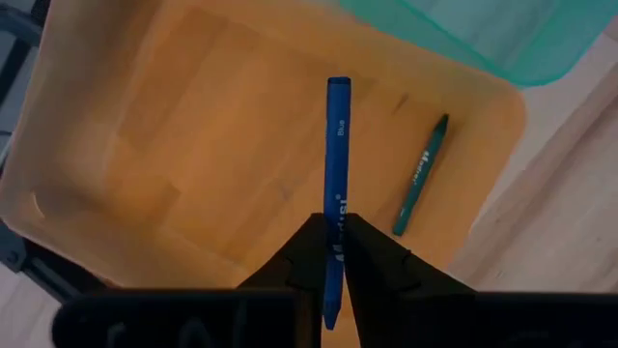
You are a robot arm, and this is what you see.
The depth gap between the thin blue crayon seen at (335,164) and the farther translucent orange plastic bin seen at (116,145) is 14.9 centimetres.
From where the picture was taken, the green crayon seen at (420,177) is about 21.1 centimetres away.
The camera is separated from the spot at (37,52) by 21.0 centimetres.
